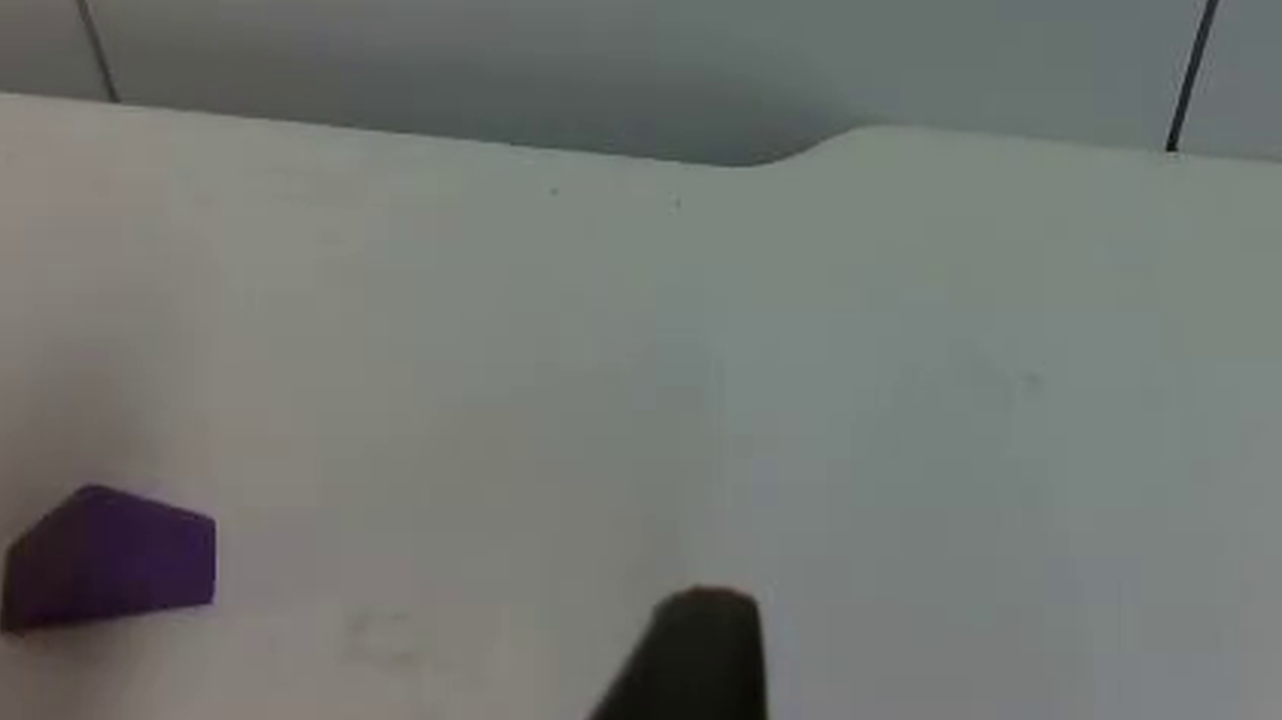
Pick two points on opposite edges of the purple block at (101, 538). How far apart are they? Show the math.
Actual size ≈ 3.8 cm
Opposite edges: (95, 488), (113, 618)
Apparent size = √((113 - 95)² + (618 - 488)²) = 131 px
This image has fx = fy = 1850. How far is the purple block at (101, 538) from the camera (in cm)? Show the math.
Distance = focal length · actual size / apparent size = 1850 · 3.8 / 131 = 53.7 cm
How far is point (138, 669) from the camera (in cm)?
53.5
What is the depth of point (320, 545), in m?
0.56
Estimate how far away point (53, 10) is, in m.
0.69
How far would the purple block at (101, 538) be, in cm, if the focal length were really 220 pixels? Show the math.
Distance = focal length · actual size / apparent size = 220 · 3.8 / 131 = 6.4 cm
